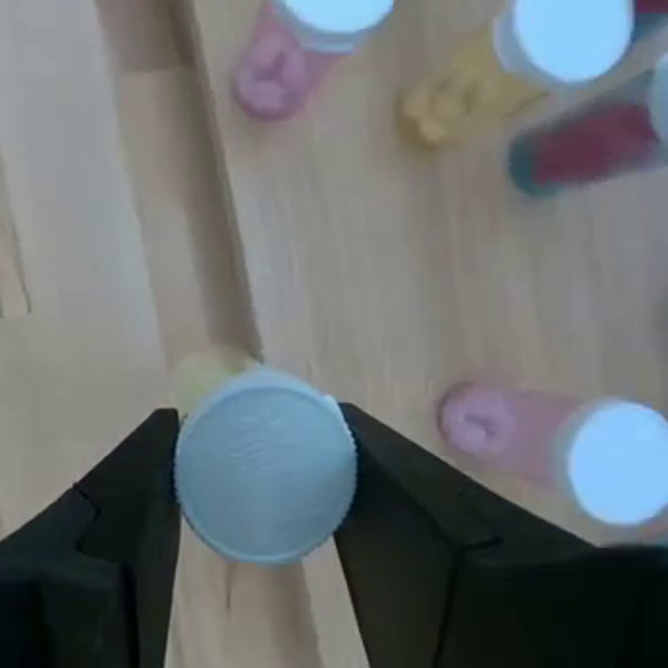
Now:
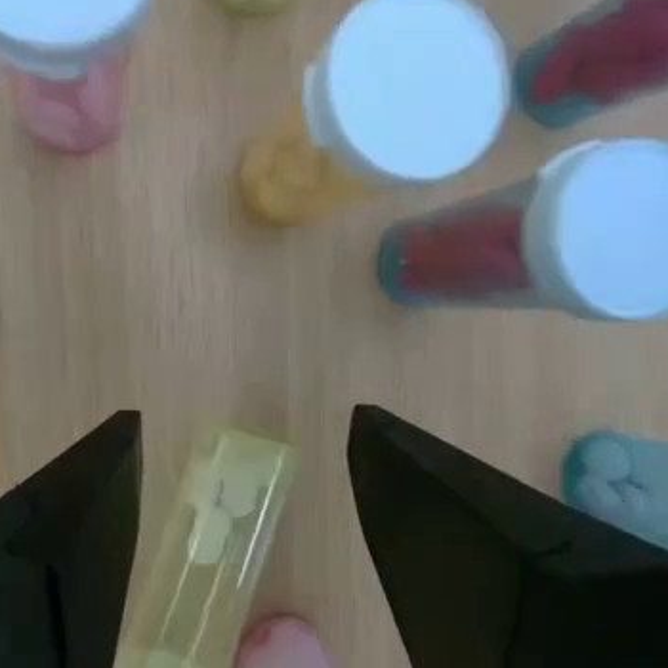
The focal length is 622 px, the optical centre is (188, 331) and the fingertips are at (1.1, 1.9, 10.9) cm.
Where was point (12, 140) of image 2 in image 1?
[232, 116]
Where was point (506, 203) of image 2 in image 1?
[623, 96]
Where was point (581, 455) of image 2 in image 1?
out of view
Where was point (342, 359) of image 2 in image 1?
[490, 252]
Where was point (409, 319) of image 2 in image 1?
[541, 209]
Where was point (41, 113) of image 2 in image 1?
[257, 91]
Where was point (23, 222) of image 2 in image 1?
[250, 175]
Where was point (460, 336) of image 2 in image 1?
[582, 219]
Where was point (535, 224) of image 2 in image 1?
[658, 97]
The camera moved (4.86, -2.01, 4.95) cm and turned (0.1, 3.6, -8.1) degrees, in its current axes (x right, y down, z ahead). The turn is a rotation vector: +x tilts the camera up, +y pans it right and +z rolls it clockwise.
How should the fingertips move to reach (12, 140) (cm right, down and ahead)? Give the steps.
In image 1: (232, 116)
Lens distortion: small
Without the rotation = (232, 116) rotated by (-0.1, -3.6, 8.1) degrees = (223, 124)
Parallax in x = 223 - 12 = 211 px
Pixels from centre = 223 - 188 = 35 px
Depth = (focal length · move right - pixels from centre · move ahead) / parallax = (622 · 4.86 - 35 · 4.95) / 211 = (3022.92 - 173.25) / 211 = 2849.67 / 211 = 13.5 cm
Right of the camera = (x - centre x) · depth / focal length = (12 - 188) · 13.5 / 622 = -3.8 cm
Down from the camera = (y - centre y) · depth / focal length = (140 - 331) · 13.5 / 622 = -4.1 cm
Offset = (right, down, depth) - fingertips = (-3.8, -4.1, 13.5) - (1.1, 1.9, 10.9) = (-4.9, -6.0, 2.6) cm
Would the fingertips close on that exact spot? no
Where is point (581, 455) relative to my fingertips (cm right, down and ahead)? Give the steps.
In image 1: out of view, so can't triangulate
Depth ≈ 15.5 cm
Right of the camera = (x - centre x) · depth / focal length = (581 - 188) · 15.5 / 622 = 9.8 cm
Down from the camera = (y - centre y) · depth / focal length = (455 - 331) · 15.5 / 622 = 3.1 cm
Offset = (right, down, depth) - fingertips = (9.8, 3.1, 15.5) - (1.1, 1.9, 10.9) = (8.7, 1.2, 4.6) cm
Would the fingertips close on that exact spot? no
